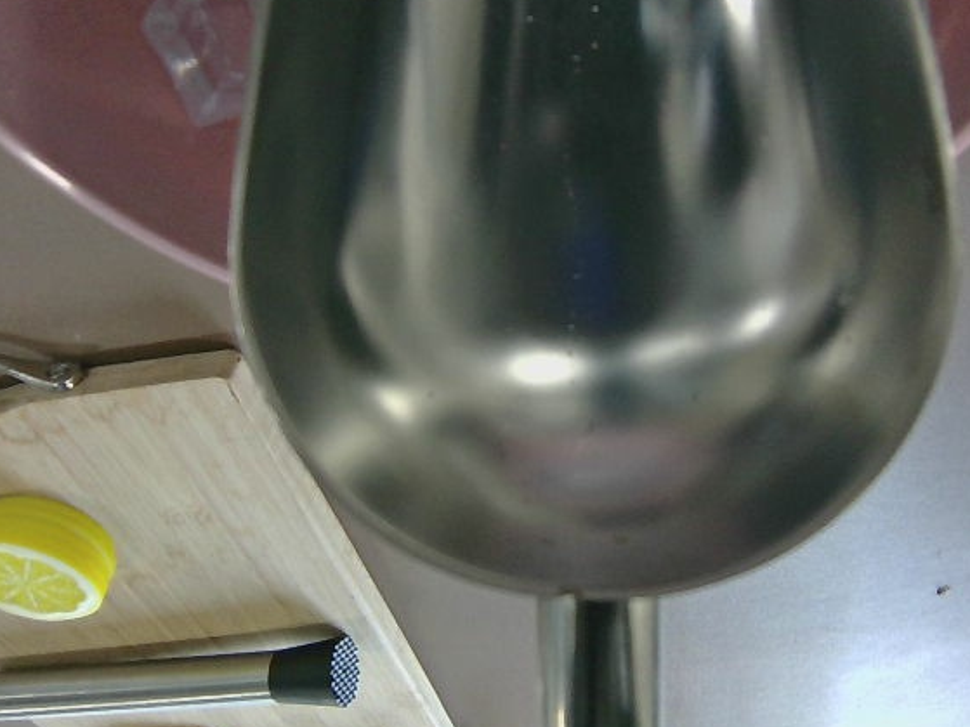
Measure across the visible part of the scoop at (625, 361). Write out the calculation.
Real span ≈ 12.2 cm
Edges: (252, 361), (937, 361)
Span in pixels = 937 − 252 = 685 px
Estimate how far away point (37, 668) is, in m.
0.415
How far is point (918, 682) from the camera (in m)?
0.449
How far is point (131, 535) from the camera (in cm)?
34.3
